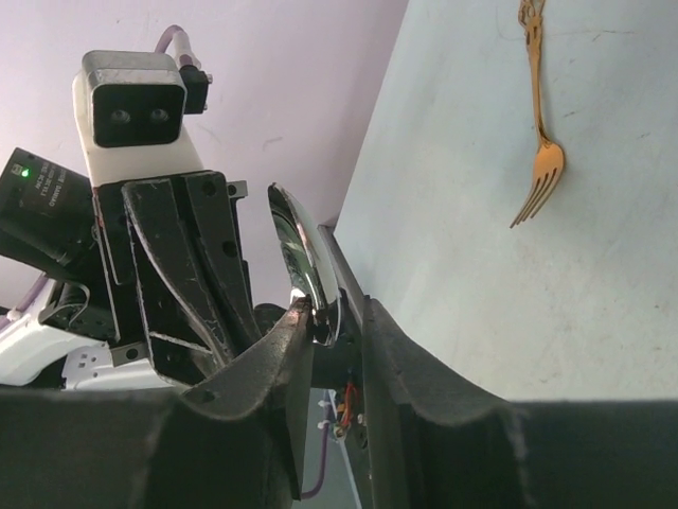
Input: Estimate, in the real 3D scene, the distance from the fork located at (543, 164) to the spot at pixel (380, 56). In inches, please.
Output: My estimate is 18.0 in.
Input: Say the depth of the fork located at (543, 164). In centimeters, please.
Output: Its depth is about 30.3 cm.
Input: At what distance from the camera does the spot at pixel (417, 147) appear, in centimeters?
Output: 49.4 cm or so.
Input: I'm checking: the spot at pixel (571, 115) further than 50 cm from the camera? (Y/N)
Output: N
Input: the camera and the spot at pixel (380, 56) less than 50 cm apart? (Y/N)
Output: N
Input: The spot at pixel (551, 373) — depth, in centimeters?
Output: Estimated at 27.1 cm.
